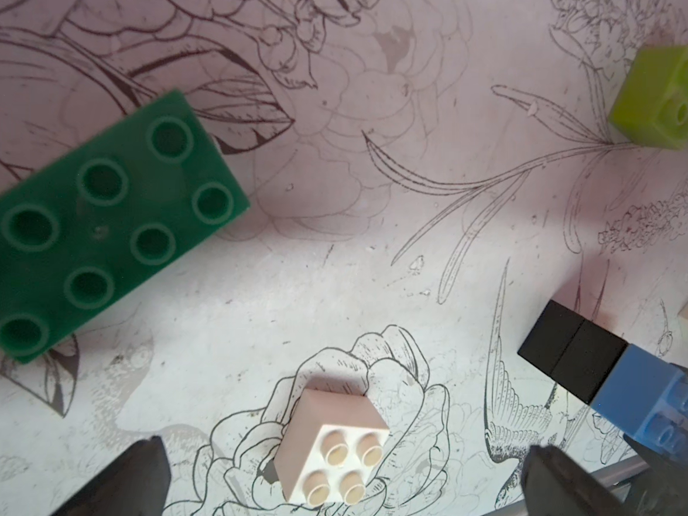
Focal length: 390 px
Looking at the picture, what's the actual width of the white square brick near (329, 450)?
roughly 35 millimeters
